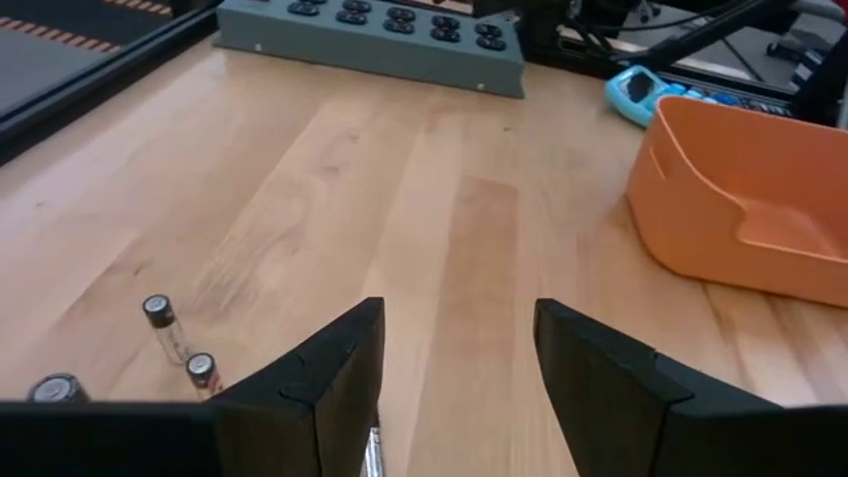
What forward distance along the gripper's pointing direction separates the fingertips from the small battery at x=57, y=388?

0.9 inches

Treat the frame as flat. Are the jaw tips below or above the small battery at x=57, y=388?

above

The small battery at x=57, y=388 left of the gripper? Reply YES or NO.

YES

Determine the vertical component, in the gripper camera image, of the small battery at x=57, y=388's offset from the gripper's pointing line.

down 1.7 inches

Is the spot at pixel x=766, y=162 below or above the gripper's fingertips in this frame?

above

